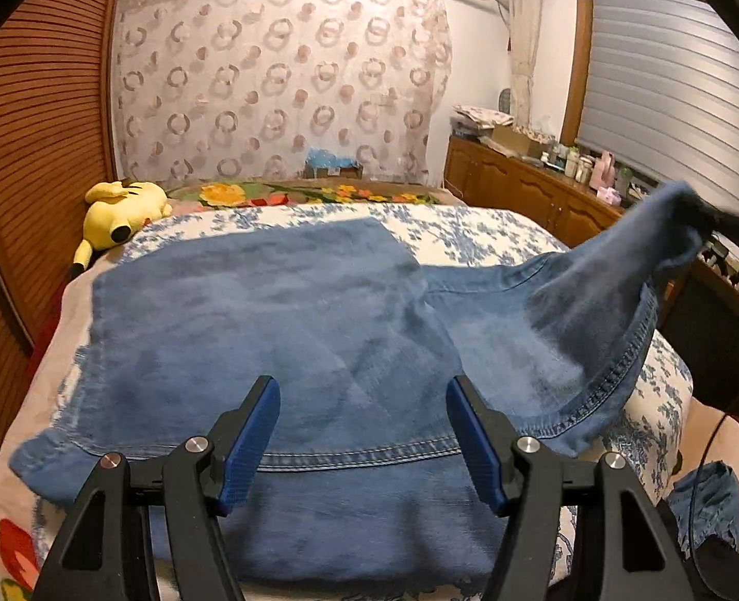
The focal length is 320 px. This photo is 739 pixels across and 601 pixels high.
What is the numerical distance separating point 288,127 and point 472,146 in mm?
1191

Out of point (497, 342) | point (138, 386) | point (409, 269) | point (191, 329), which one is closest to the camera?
point (138, 386)

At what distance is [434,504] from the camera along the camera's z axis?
0.415 feet

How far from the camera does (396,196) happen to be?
136.3 cm

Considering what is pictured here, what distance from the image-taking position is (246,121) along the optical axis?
64.41 inches

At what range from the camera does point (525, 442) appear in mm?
71

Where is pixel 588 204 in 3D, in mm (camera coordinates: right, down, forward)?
(974, -428, 1134)

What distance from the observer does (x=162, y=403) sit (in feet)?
0.468

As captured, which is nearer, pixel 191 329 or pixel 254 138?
pixel 191 329

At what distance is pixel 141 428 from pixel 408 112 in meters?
2.238

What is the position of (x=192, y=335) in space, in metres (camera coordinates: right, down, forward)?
(-0.113, 0.022, 0.182)

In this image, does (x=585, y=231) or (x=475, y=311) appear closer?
(x=475, y=311)

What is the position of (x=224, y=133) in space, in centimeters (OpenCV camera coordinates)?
(-88.5, -103.2, 163.4)

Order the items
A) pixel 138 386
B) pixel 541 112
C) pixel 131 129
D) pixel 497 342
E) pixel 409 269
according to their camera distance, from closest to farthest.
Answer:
pixel 138 386
pixel 497 342
pixel 409 269
pixel 131 129
pixel 541 112

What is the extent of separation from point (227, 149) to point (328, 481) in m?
2.066

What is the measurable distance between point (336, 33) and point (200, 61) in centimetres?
83.7

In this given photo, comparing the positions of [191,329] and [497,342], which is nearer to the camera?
[191,329]

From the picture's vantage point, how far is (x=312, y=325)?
210 millimetres

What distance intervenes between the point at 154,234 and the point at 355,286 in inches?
11.52

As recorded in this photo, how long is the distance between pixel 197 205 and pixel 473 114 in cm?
173.6

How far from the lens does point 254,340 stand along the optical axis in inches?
7.50

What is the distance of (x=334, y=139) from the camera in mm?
1877

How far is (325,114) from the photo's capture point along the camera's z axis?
1.765 metres
